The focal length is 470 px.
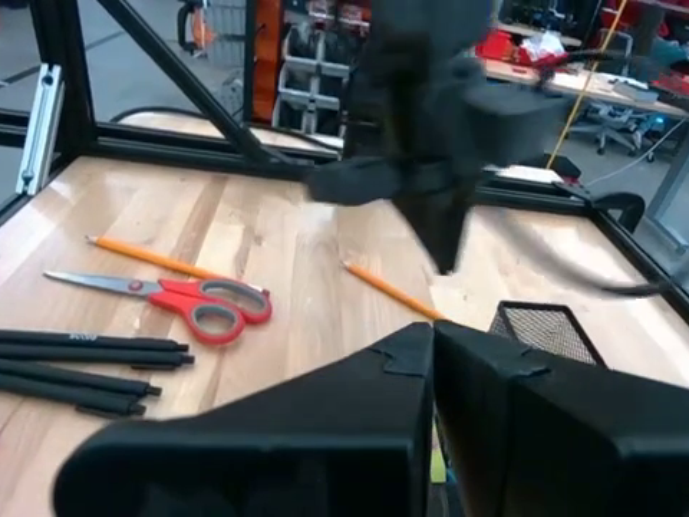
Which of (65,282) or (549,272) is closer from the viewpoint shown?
(65,282)

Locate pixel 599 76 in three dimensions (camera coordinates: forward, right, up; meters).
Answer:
(2.328, 1.344, 0.959)

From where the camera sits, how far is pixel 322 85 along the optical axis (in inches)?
83.46

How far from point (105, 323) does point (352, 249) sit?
0.25 meters

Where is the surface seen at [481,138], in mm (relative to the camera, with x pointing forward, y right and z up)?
(265, 80, 70)

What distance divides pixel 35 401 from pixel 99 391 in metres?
0.04

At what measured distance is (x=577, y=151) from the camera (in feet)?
11.07

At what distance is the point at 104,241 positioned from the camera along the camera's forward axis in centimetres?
46.6

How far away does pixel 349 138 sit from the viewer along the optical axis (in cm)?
63.4

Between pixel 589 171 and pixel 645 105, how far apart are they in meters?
1.00

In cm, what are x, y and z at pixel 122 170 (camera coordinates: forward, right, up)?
(60.0, -27.3, 11.0)

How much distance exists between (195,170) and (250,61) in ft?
6.11

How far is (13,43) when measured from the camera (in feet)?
11.61

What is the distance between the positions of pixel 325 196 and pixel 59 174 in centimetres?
43.6

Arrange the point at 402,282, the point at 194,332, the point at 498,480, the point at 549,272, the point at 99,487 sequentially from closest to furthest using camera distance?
the point at 99,487 < the point at 498,480 < the point at 194,332 < the point at 402,282 < the point at 549,272

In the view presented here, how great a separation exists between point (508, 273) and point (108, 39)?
413.8 cm

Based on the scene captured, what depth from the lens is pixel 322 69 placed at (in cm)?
205.2

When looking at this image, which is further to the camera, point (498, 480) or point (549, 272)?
point (549, 272)

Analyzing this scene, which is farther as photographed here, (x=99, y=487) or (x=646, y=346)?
(x=646, y=346)

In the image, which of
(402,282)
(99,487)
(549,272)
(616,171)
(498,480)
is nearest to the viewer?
(99,487)

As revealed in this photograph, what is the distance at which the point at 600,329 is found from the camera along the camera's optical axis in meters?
0.47

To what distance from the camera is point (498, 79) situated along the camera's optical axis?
2.04 meters

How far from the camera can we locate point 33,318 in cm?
38.1
